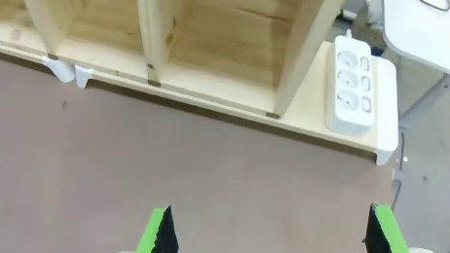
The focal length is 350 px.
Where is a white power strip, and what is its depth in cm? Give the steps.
Position in the image: (350, 60)
Endpoints: (327, 85), (373, 85)
Apparent span = 373 − 327 = 46 px
True span ≈ 7.8 cm
Distance = focal length × true span ÷ apparent span = 350 × 7.8 ÷ 46 = 59.3 cm
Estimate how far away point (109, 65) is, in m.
0.517
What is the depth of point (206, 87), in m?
0.533
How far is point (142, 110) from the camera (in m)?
0.565
